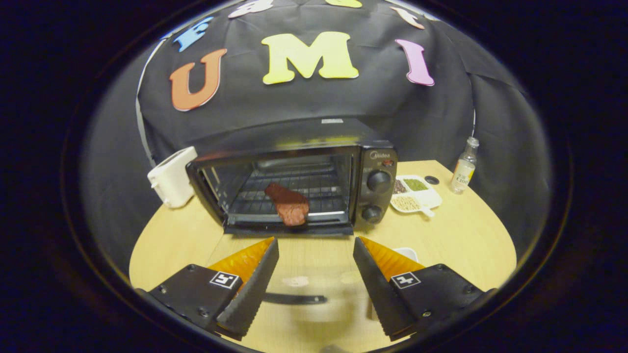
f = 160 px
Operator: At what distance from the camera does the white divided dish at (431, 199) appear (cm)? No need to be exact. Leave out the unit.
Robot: 34
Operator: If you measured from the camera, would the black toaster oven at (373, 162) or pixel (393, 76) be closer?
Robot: black toaster oven at (373, 162)
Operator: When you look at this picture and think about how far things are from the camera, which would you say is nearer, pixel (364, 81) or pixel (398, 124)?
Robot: pixel (364, 81)
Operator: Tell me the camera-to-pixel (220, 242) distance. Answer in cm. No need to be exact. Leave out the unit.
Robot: 28
